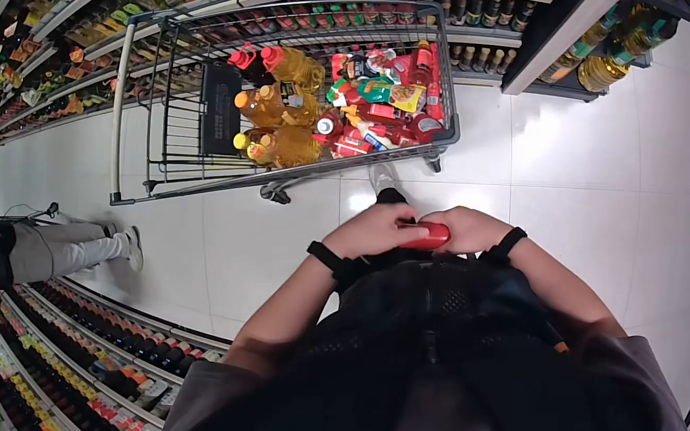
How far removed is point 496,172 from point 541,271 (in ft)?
3.578

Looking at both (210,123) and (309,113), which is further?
(309,113)

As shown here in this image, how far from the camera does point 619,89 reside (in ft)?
3.854

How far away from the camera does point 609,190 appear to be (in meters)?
1.234

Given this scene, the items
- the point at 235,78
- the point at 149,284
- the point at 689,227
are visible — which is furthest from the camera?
the point at 149,284

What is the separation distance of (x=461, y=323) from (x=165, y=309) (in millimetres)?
2462

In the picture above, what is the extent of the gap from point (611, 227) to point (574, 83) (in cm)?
76.7

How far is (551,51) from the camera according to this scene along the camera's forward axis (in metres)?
0.796

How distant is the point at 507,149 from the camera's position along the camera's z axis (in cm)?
135.2

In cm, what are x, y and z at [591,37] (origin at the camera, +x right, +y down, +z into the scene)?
(70.2, -51.9, 62.3)

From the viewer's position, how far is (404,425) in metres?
0.187

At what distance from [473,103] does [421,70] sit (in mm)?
720

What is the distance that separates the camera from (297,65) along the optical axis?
85.9 centimetres

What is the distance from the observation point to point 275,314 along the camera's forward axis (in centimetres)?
42.6

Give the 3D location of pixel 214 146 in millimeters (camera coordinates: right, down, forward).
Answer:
(-375, -187, 852)

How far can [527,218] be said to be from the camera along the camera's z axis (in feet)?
4.344

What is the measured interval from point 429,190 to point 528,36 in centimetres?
81.0

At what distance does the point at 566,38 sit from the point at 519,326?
2.912 feet

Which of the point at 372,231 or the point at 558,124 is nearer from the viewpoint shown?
the point at 372,231

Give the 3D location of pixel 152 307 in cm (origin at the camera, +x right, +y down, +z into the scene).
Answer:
(-153.3, 73.0, 213.1)

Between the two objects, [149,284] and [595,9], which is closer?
[595,9]

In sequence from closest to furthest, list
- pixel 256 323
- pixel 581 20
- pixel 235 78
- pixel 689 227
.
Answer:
pixel 256 323 < pixel 581 20 < pixel 235 78 < pixel 689 227

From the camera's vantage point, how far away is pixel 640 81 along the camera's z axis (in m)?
1.134
